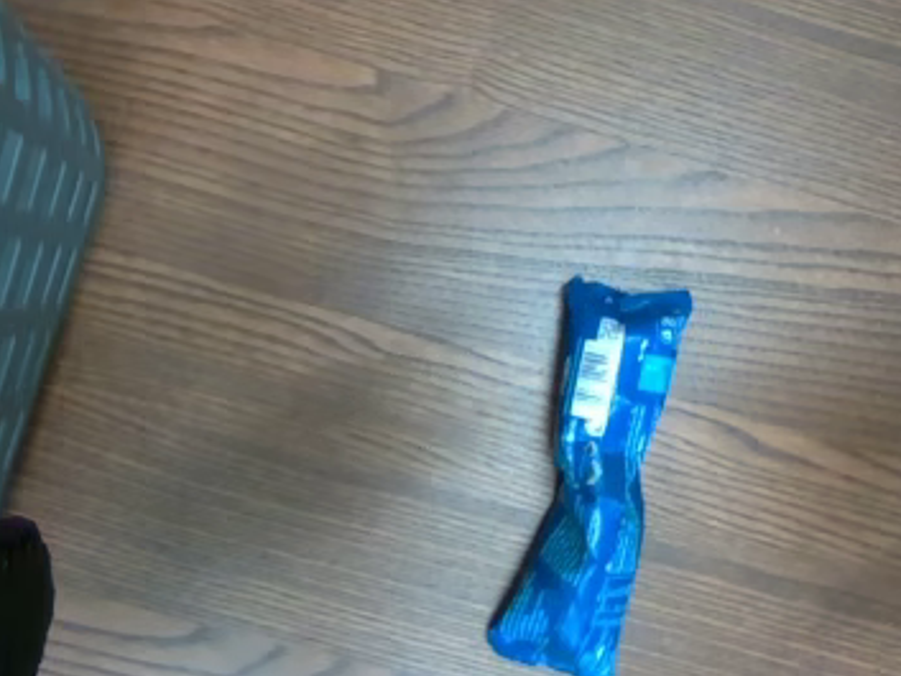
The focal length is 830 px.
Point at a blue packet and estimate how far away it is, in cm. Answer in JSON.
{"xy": [560, 621], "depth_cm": 38.2}
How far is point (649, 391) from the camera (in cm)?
39.1
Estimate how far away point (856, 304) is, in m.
0.430
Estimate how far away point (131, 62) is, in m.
0.407
